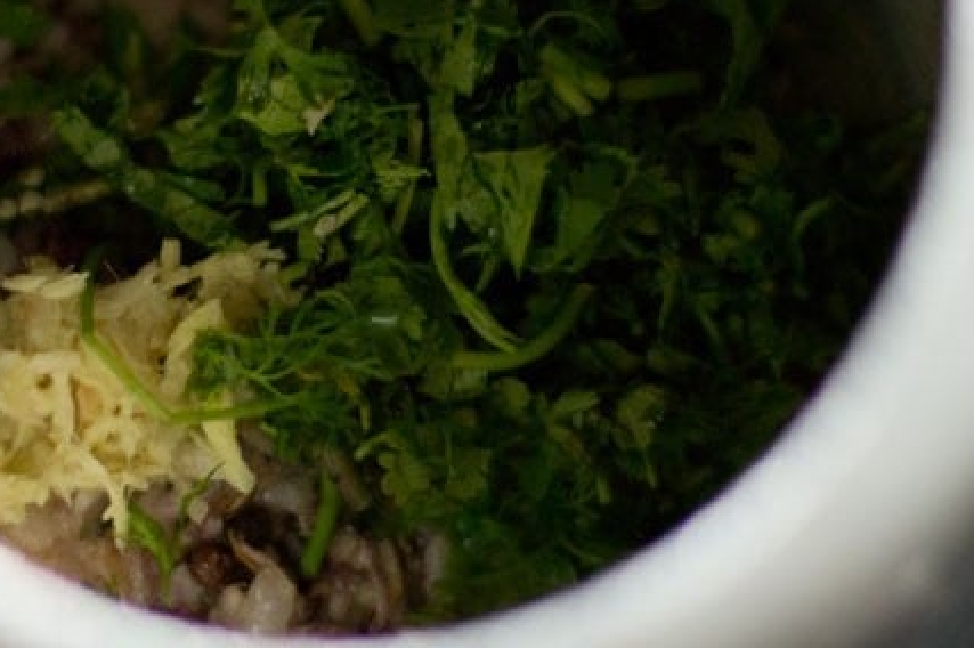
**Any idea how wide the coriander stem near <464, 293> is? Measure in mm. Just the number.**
2

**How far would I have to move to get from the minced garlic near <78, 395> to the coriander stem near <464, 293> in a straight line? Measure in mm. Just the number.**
47

